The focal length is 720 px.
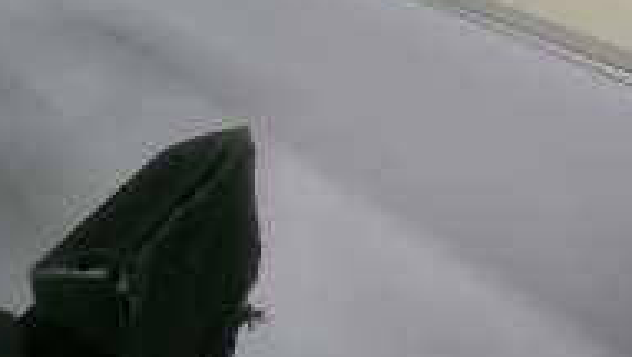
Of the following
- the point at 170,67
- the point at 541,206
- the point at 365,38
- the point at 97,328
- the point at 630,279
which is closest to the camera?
the point at 97,328

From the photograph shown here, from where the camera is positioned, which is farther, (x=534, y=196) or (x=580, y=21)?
(x=580, y=21)

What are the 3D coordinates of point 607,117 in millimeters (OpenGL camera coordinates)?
(92, 19, -215)

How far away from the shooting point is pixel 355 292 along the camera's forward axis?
20.4cm

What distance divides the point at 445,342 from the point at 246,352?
54 mm

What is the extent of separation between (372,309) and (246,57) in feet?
0.42

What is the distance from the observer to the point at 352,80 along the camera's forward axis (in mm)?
261

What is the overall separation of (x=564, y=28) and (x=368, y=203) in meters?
0.09

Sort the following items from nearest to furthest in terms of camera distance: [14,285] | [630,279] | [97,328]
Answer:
[97,328] < [630,279] < [14,285]

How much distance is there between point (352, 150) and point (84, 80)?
128 millimetres

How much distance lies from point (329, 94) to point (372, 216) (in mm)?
60

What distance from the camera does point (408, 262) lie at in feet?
0.67

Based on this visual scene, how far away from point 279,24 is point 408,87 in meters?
0.07

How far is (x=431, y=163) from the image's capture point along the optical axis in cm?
22.6

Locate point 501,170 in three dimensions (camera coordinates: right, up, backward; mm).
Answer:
(57, 2, -215)

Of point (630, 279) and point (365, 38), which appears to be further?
point (365, 38)

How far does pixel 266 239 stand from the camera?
0.742ft

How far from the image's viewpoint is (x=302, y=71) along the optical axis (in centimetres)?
27.3

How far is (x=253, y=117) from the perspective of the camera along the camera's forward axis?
0.868ft

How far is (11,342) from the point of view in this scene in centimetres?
6.8

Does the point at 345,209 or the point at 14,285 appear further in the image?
the point at 14,285

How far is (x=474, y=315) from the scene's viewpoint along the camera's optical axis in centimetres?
18.8

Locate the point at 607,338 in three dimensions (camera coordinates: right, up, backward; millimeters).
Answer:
(73, -40, -172)
